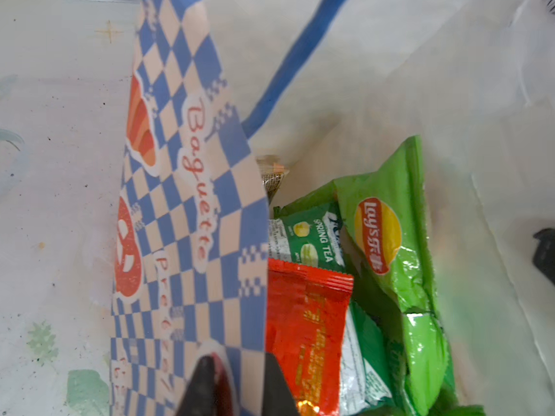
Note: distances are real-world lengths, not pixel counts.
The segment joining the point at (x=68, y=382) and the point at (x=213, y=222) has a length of 291 millimeters.
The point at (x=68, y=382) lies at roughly 279 millimeters from the camera.
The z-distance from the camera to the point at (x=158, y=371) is 115 millimeters.
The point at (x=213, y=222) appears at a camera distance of 88 millimeters.
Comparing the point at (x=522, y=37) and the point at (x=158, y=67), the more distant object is the point at (x=522, y=37).
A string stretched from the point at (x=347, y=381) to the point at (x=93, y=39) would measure 445 millimeters.
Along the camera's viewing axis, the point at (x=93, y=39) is 387 millimeters out.
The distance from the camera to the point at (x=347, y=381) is 171 millimeters.
